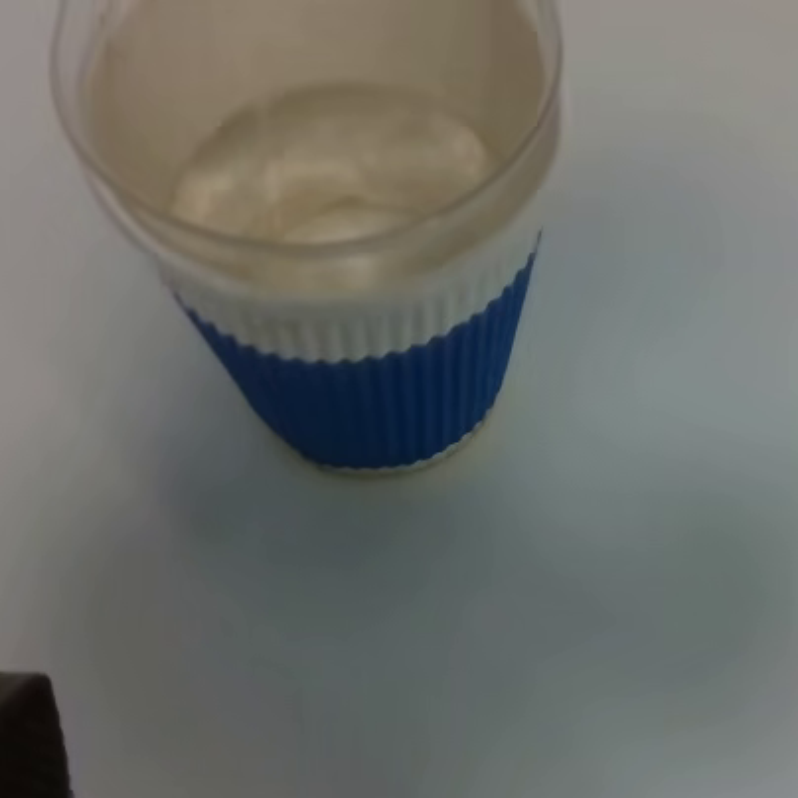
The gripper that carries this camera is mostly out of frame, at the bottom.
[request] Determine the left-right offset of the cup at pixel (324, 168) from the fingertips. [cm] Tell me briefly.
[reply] Best guess: 4.0 cm left.
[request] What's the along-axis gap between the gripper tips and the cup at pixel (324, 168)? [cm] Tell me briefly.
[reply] It's 13.9 cm.
